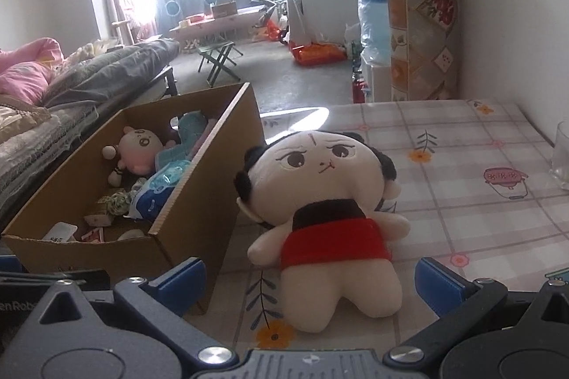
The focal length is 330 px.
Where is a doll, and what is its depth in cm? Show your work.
Pixel: (329, 217)
Endpoints: (251, 245), (391, 213)
Apparent size = sqrt((391 - 251)**2 + (245 - 213)**2) = 144 px
Real size ~ 11.5 cm
Distance from the camera = focal length * real size / apparent size = 330 * 11.5 / 144 = 26.4 cm
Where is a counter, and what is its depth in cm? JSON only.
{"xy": [490, 217], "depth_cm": 29.7}
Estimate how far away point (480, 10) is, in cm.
66.0
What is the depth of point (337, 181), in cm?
26.3
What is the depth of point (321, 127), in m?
0.517
